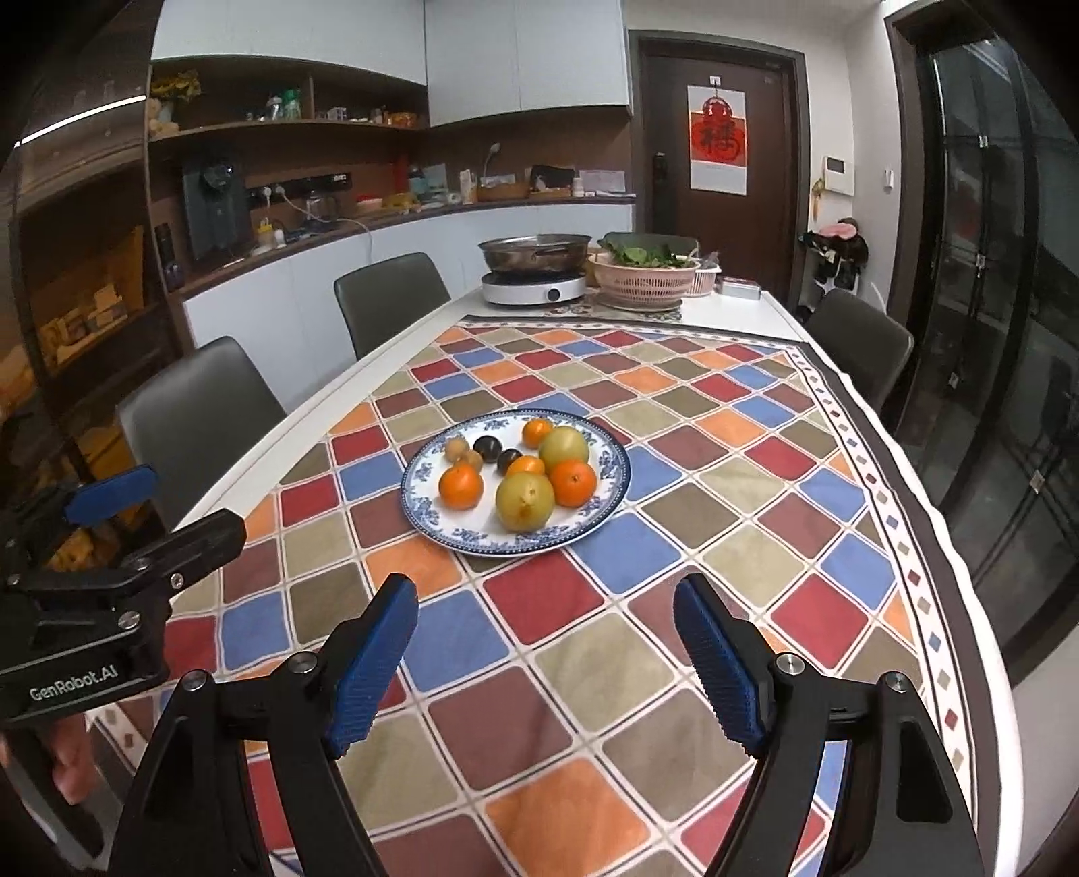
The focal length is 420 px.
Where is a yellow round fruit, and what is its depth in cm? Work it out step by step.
Position in the image: (526, 494)
Opposite edges: (525, 472), (525, 531)
Size in pixels = 531 - 472 = 59 px
Physical size: about 4.6 cm
Depth = focal length * physical size / size in pixels = 420 * 4.6 / 59 = 32.7 cm
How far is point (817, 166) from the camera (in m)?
1.407
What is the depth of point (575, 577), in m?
0.304
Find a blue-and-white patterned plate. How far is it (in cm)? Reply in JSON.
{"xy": [477, 531], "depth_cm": 33.7}
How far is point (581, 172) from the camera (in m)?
1.780
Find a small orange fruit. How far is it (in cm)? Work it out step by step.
Position in the image: (574, 479)
Opposite edges: (568, 460), (581, 505)
Size in pixels = sqrt((581 - 568)^2 + (505 - 460)^2) = 47 px
Physical size: about 3.9 cm
Depth = focal length * physical size / size in pixels = 420 * 3.9 / 47 = 34.9 cm
